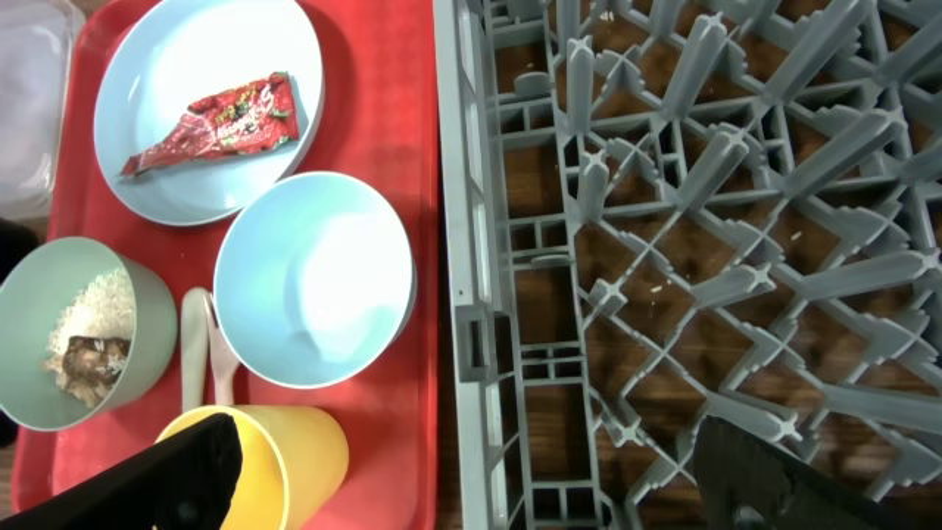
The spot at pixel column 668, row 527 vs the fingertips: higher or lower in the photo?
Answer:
lower
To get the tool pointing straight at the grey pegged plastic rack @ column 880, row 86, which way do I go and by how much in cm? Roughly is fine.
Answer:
right: 21 cm, then up: 5 cm
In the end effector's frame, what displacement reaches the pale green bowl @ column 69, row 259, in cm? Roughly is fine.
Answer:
left: 27 cm, then down: 6 cm, then forward: 21 cm
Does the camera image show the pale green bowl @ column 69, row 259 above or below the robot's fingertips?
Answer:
above
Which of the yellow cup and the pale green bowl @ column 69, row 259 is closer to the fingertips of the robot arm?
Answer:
the yellow cup
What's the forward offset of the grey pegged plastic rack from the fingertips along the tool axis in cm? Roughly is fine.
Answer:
19 cm
